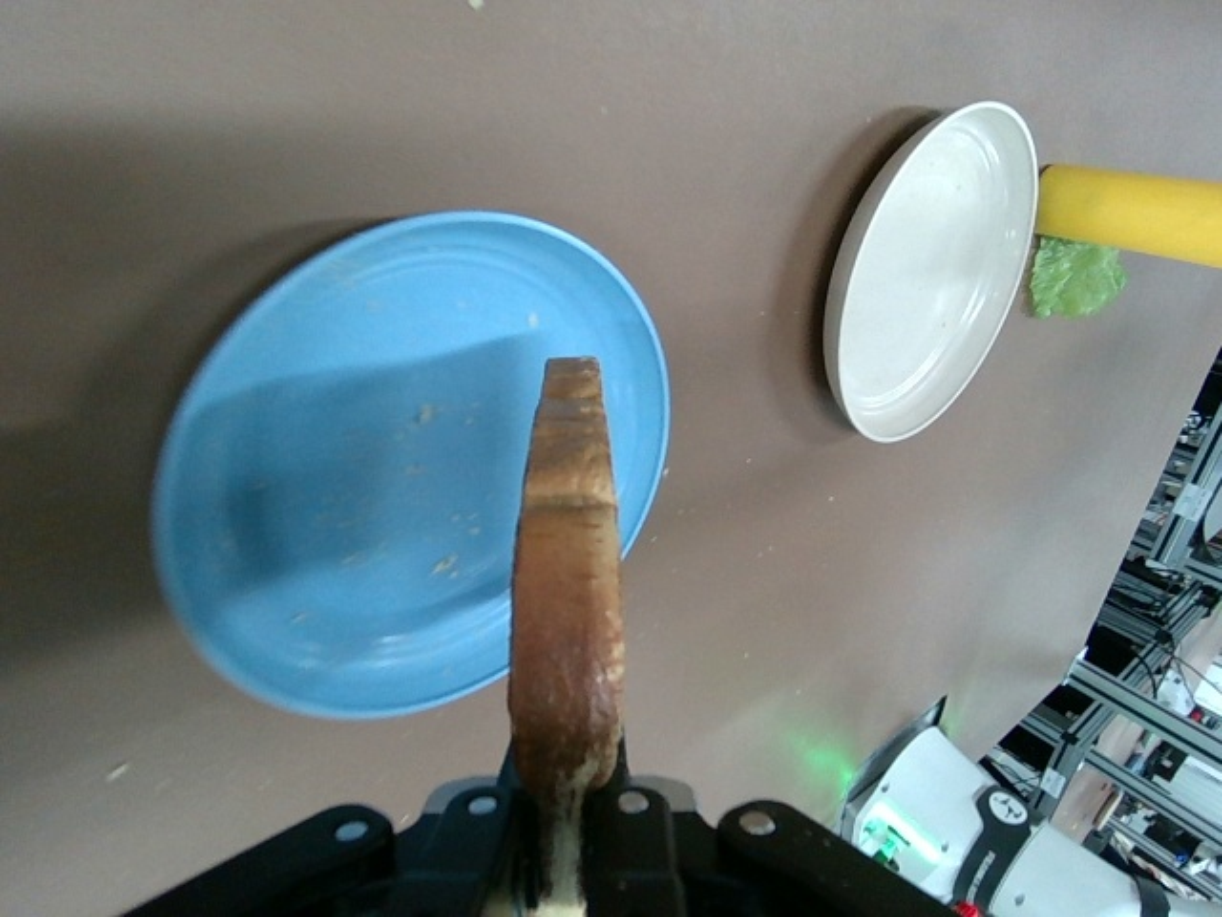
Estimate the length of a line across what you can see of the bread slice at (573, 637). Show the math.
Physical span ≈ 1.7 cm
Edges: (510, 637), (623, 637)
Span in pixels = 623 - 510 = 113 px
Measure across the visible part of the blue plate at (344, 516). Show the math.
Physical span ≈ 19.2 cm
Edges: (204, 659), (608, 261)
Span in pixels = sqrt((608 - 204)^2 + (659 - 261)^2) = 567 px
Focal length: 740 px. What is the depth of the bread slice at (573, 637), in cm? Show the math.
Depth = focal length * physical span / span in pixels = 740 * 1.7 / 113 = 11.1 cm
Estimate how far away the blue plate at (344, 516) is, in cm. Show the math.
Depth = focal length * physical span / span in pixels = 740 * 19.2 / 567 = 25.1 cm
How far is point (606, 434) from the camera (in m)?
0.159
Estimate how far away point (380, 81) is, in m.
0.223
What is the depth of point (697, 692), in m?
0.494
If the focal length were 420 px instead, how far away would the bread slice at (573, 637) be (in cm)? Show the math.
Depth = focal length * physical span / span in pixels = 420 * 1.7 / 113 = 6.3 cm
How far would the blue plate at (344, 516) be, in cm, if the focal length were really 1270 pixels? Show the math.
Depth = focal length * physical span / span in pixels = 1270 * 19.2 / 567 = 43.0 cm
